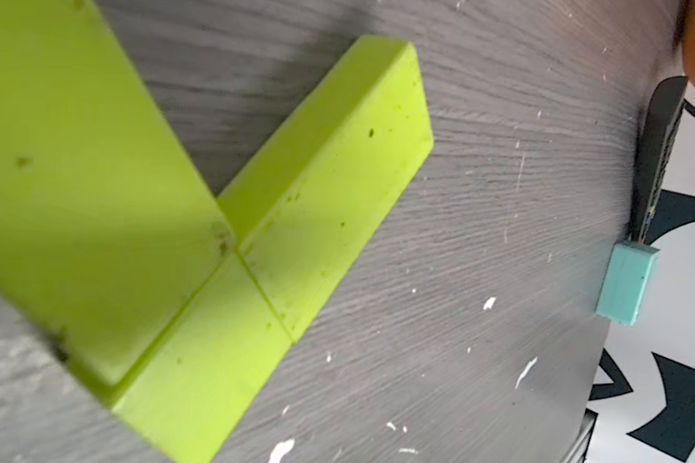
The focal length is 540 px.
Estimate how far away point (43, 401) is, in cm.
8.6
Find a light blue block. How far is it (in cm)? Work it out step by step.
Pixel: (630, 266)
Edges: (613, 319), (638, 242)
Size in the image = sqrt((638 - 613)**2 + (319 - 242)**2) = 81 px
Physical size ~ 6.5 cm
Depth = focal length * physical size / size in the image = 540 * 6.5 / 81 = 43.3 cm
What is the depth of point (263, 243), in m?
0.094
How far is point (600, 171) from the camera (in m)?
0.353
